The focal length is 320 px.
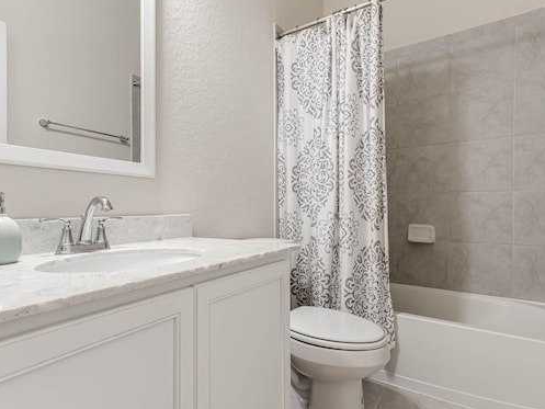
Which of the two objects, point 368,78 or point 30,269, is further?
point 368,78

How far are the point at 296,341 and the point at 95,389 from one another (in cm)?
93

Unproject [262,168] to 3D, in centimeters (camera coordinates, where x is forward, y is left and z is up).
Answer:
(177, 6, 20)

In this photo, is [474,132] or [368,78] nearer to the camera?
[368,78]

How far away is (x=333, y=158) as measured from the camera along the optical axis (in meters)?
1.68

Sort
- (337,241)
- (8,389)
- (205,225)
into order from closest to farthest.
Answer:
1. (8,389)
2. (205,225)
3. (337,241)

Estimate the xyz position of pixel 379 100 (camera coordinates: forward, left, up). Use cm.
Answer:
(159, -52, 50)

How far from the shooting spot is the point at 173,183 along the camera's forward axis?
1.26 metres

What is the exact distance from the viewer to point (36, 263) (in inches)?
28.0

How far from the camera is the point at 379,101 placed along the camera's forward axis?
1593mm

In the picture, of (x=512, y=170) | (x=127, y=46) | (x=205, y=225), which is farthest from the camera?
(x=512, y=170)

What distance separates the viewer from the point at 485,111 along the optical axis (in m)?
2.06

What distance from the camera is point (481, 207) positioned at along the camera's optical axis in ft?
6.80

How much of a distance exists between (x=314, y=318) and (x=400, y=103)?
1689 mm

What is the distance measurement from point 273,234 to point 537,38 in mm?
1891

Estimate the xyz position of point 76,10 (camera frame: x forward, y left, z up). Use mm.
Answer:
(1001, 620, 612)

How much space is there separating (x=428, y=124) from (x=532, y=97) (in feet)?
1.80

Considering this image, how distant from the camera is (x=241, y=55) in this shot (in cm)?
163

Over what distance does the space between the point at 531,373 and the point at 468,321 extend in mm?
629

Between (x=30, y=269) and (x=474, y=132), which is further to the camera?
(x=474, y=132)

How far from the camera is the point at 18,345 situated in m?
0.40

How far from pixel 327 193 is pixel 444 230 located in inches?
39.9

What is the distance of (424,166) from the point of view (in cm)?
225
